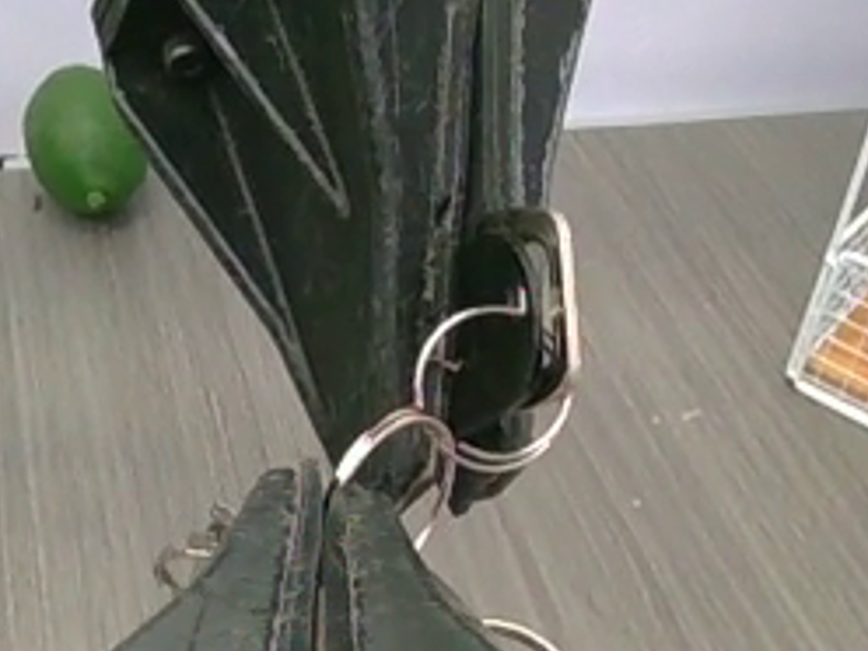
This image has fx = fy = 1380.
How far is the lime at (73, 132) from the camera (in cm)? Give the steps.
True span ≈ 7.8 cm
Edge pixels: (46, 77), (115, 215)
Apparent span = √((115 - 46)² + (215 - 77)²) = 154 px
Depth = focal length × true span / apparent span = 1380 × 7.8 / 154 = 69.9 cm
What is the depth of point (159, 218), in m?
0.714
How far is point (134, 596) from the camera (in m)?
0.526
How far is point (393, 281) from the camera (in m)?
0.168
